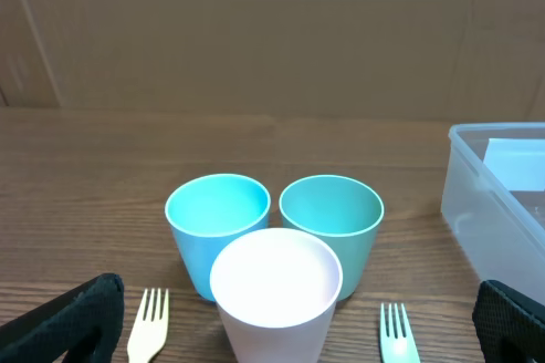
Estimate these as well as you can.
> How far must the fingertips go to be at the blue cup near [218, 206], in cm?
Close to 21.8 cm.
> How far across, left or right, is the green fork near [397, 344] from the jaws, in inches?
2.7 in right to line up with the green fork near [397, 344].
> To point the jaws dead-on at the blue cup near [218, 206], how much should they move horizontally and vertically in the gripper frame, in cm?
The in-plane displacement from the gripper axis to the blue cup near [218, 206] amounts to 7.0 cm left and 9.2 cm down.
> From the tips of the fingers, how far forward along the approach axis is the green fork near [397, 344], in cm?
10.4 cm forward.
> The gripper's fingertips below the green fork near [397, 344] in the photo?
No.
